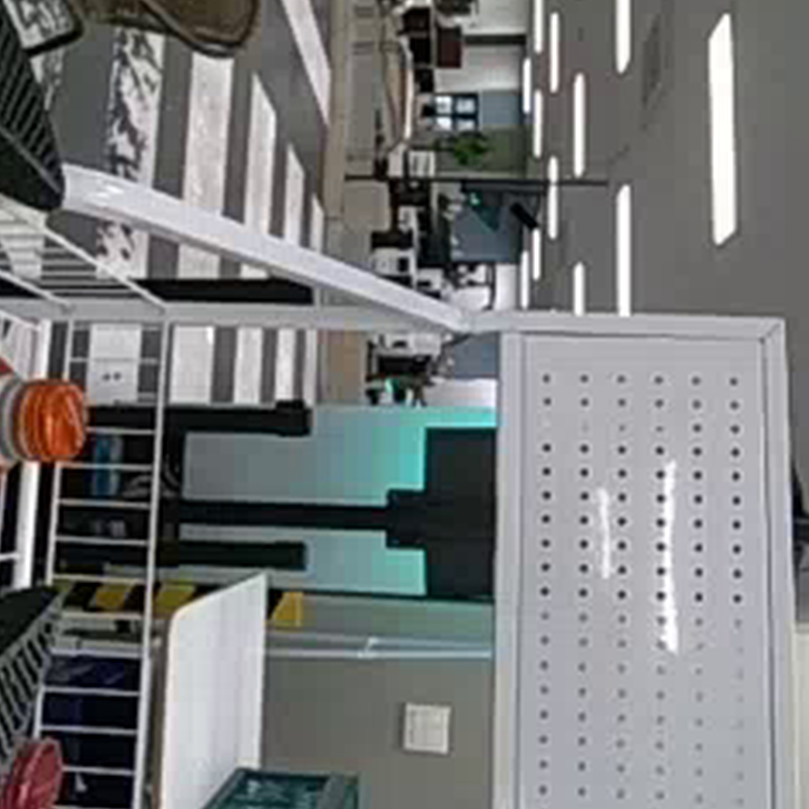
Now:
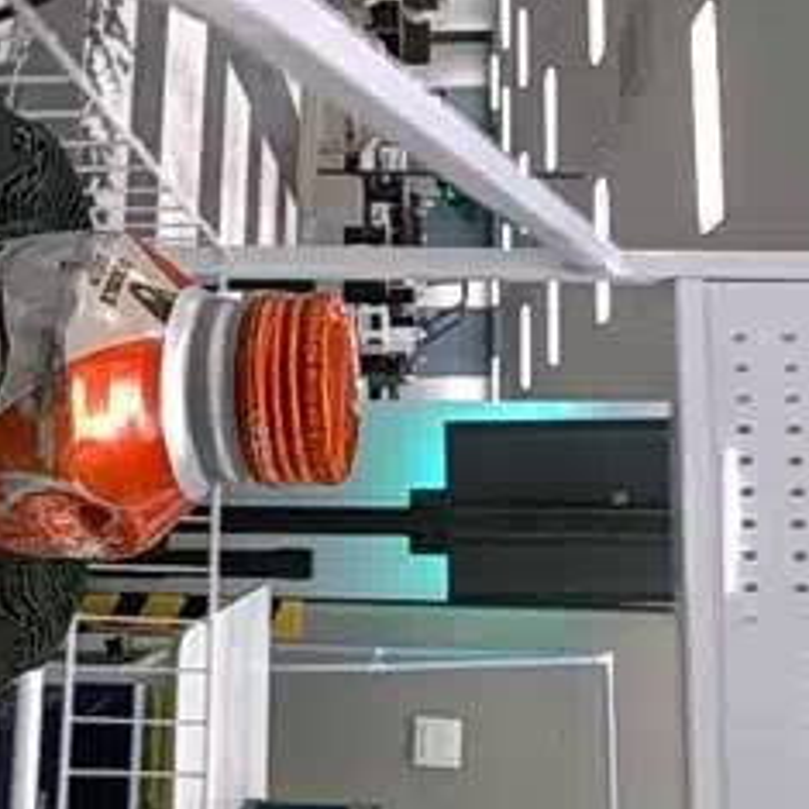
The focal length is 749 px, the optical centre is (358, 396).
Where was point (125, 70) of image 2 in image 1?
[152, 89]
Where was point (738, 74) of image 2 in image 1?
[753, 87]
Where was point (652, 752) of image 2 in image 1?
hidden
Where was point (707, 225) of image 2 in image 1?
[720, 237]
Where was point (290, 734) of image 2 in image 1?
[289, 716]
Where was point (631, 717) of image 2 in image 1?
hidden
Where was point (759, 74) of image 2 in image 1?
[772, 88]
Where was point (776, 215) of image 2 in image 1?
[784, 228]
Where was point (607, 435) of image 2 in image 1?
hidden
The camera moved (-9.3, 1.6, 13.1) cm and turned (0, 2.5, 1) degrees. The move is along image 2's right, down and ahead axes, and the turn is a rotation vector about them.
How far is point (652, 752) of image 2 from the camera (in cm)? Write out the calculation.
In image 1: hidden, so can't triangulate
Depth ~ 187.2 cm
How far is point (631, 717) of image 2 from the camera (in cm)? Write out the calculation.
In image 1: hidden, so can't triangulate
Depth ~ 188.4 cm
